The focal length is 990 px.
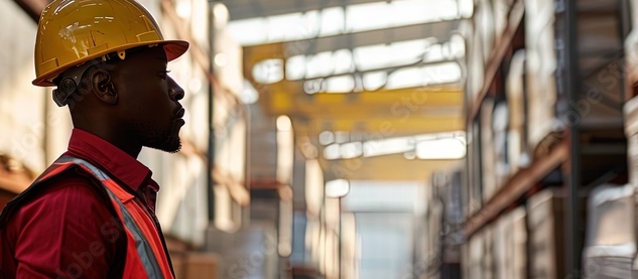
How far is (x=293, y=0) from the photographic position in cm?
1575

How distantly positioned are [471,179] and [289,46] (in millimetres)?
5224

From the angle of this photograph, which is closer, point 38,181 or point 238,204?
point 38,181

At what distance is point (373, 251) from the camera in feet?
130

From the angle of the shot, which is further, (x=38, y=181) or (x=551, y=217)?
(x=551, y=217)

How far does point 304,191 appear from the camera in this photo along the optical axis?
18.8 meters

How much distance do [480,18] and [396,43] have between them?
24.8 ft

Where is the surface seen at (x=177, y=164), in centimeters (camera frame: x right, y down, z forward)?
(-135, 24, 951)

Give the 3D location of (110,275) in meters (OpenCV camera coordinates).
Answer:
(-0.32, 0.21, 1.52)

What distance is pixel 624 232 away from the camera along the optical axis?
500cm

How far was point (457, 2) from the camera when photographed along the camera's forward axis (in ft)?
55.6

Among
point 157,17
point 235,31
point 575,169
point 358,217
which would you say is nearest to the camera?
point 575,169

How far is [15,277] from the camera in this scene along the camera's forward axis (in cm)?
155

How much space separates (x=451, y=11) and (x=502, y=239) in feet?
30.5

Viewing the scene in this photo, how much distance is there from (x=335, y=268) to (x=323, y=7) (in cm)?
1186

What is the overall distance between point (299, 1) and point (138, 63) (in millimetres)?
14267

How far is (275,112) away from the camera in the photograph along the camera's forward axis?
19793 millimetres

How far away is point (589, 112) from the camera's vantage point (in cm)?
587

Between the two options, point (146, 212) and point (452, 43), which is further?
point (452, 43)

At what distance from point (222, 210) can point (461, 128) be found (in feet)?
41.0

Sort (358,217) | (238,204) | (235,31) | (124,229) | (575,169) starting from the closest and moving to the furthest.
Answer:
(124,229) < (575,169) < (238,204) < (235,31) < (358,217)

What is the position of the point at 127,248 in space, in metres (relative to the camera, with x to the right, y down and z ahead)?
(-0.29, 0.17, 1.51)

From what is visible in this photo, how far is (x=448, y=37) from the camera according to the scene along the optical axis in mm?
19221
